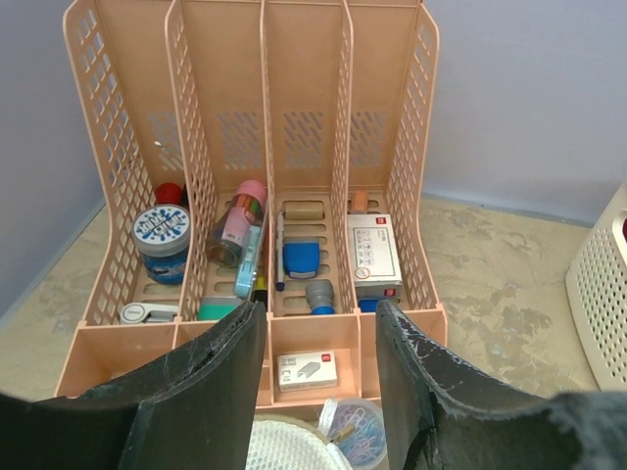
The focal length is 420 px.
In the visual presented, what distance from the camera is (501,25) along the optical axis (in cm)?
46.6

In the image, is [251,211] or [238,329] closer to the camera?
[238,329]

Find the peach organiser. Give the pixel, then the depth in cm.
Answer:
(302, 147), 55.0 cm

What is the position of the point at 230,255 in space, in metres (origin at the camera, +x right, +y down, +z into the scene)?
(-0.096, 0.024, 0.502)

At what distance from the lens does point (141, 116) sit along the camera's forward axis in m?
0.50

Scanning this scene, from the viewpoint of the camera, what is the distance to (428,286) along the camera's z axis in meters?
0.42

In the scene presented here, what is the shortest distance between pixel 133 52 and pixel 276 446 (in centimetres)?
40.4

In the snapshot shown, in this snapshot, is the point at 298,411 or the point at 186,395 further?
the point at 298,411

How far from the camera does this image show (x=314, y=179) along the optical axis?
23.17 inches

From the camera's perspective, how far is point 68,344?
45.4 centimetres

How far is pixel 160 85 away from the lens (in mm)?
477

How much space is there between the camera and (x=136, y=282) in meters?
0.50

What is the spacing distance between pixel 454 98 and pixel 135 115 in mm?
390

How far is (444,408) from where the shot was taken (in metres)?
0.06

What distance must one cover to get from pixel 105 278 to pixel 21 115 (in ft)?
0.75

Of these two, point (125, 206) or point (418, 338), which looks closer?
point (418, 338)

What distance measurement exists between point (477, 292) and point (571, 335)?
116mm

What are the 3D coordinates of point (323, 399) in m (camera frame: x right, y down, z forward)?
(0.010, 0.149, 0.382)
